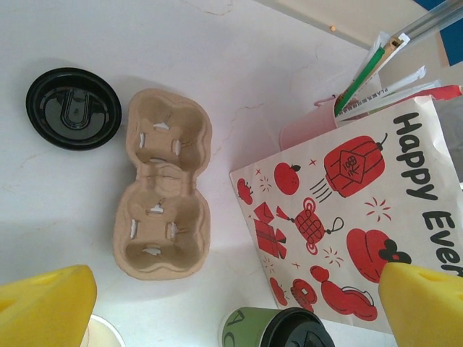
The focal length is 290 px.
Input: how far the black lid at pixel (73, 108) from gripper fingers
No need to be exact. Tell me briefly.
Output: Measured from the fingertips, the black lid at pixel (73, 108) is 12 inches away.
